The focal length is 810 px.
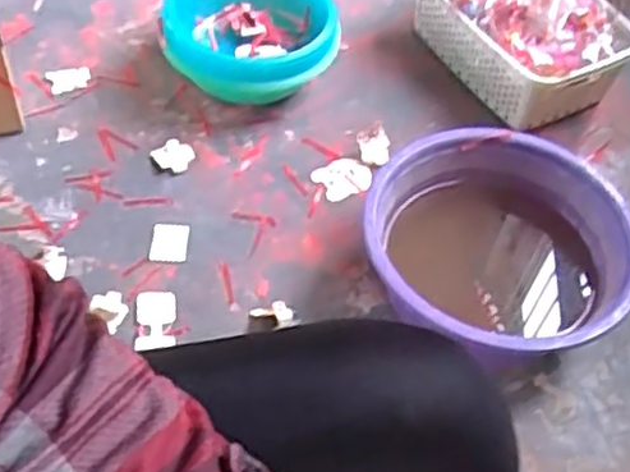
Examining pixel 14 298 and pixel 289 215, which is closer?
pixel 14 298

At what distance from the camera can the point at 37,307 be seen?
0.286m

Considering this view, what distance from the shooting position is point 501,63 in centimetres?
106.9

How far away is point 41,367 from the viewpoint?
27.4 centimetres

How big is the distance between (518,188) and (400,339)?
0.635 meters

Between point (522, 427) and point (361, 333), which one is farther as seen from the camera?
point (522, 427)

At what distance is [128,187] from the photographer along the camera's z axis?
100.1 centimetres

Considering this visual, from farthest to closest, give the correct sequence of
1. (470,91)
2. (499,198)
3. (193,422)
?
(470,91)
(499,198)
(193,422)

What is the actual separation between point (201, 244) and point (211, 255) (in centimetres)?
1.7

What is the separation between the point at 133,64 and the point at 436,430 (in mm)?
910

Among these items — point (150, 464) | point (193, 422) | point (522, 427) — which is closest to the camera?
point (150, 464)

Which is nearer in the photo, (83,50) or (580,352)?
(580,352)

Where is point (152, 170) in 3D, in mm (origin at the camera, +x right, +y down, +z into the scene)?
(-205, -82, 1021)

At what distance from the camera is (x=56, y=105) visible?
109.0 cm

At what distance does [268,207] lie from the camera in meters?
1.010

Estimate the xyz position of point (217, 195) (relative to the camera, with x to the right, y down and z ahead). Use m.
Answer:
(-0.121, -0.051, 1.005)

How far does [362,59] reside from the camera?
116.5 cm

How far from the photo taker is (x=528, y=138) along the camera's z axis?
948 millimetres

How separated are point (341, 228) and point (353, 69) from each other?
26.2cm

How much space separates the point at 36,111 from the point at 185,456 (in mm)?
895

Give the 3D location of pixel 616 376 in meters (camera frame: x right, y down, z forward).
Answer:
(0.327, 0.153, 0.896)

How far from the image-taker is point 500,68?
1071 mm

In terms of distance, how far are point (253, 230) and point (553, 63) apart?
0.425 m
